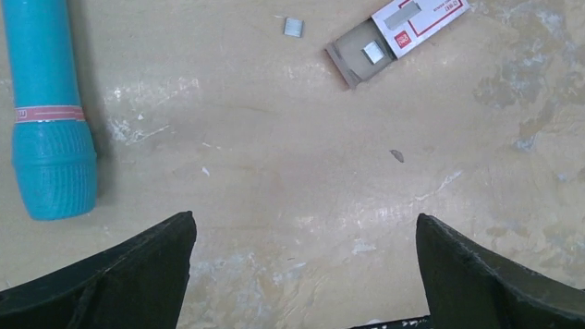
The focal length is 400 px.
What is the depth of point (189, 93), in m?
0.28
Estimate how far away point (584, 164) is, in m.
0.34
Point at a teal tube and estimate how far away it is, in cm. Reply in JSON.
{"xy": [54, 167], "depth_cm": 23.6}
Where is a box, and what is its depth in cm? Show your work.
Location: (379, 42)
Opposite edges: (383, 6), (412, 47)
Size in the image = sqrt((412 - 383)^2 + (47 - 6)^2) = 50 px
True size ≈ 3.5 cm
Distance from the camera = focal length * true size / size in the image = 400 * 3.5 / 50 = 28.0 cm
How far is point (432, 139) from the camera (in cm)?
31.7
